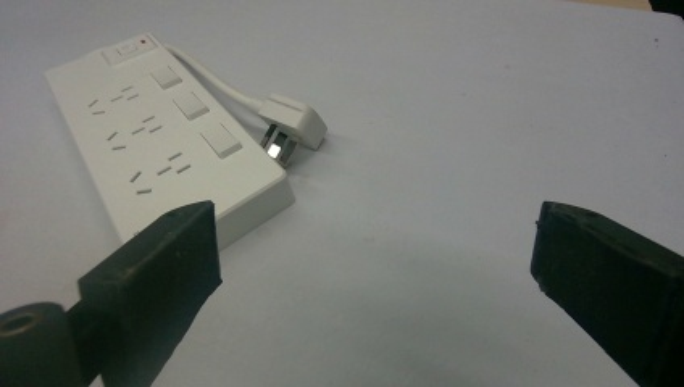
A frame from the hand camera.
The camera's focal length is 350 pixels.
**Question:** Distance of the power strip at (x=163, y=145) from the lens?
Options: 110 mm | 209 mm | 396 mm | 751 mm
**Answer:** 209 mm

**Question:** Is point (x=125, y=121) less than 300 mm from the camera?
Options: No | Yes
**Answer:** Yes

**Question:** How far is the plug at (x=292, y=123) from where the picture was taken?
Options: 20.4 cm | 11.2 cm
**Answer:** 20.4 cm

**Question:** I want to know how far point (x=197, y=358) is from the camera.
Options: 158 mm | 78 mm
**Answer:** 158 mm

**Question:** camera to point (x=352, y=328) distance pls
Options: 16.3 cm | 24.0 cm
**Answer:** 16.3 cm

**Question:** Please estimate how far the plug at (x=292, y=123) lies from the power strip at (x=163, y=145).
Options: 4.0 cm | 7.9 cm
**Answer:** 7.9 cm

